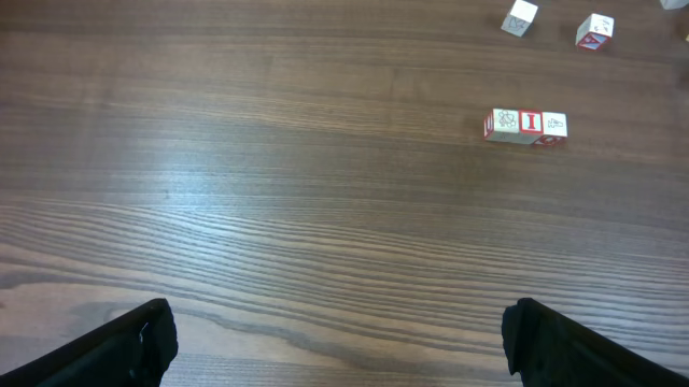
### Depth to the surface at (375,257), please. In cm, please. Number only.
39.7

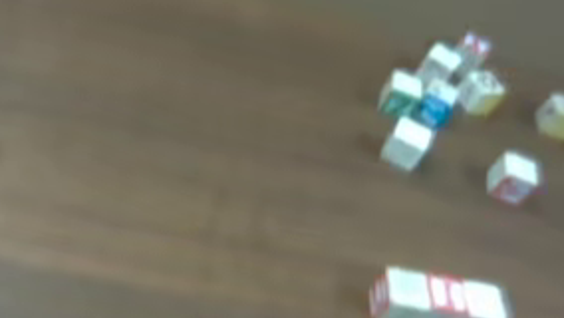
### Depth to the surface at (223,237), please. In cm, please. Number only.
46.2

